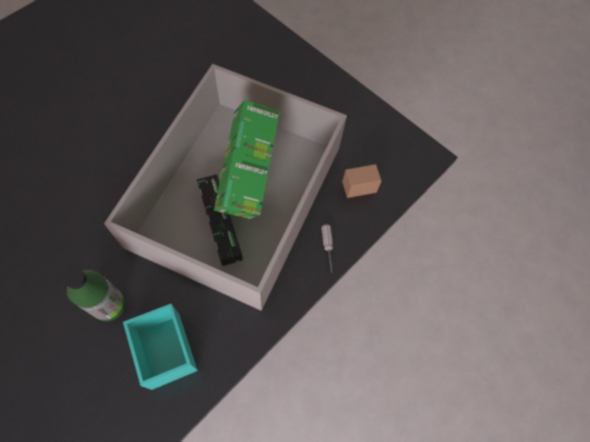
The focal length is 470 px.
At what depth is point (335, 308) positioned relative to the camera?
1.577 m

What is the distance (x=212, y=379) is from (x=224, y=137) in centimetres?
51.0

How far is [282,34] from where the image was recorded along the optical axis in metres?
1.177

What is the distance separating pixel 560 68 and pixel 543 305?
1.103 meters

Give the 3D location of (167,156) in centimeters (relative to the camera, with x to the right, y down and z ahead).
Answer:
(-25.2, -12.8, 92.9)

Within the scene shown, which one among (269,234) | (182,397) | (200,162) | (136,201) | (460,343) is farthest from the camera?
(460,343)

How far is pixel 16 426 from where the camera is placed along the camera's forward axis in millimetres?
790

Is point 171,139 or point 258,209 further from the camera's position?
point 171,139

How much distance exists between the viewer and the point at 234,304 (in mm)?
892

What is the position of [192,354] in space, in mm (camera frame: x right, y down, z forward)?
(-185, 242, 849)

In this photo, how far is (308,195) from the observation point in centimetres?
86.8

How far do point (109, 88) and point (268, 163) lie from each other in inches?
18.94

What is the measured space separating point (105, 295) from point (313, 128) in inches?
20.85

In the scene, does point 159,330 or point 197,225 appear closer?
point 159,330

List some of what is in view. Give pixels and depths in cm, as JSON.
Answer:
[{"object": "bottle", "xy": [94, 294], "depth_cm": 75.6}, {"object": "box", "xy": [219, 223], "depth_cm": 91.6}]

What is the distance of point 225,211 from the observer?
2.884 ft

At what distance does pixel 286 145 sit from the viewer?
1039 mm

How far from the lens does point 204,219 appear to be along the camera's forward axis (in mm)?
958
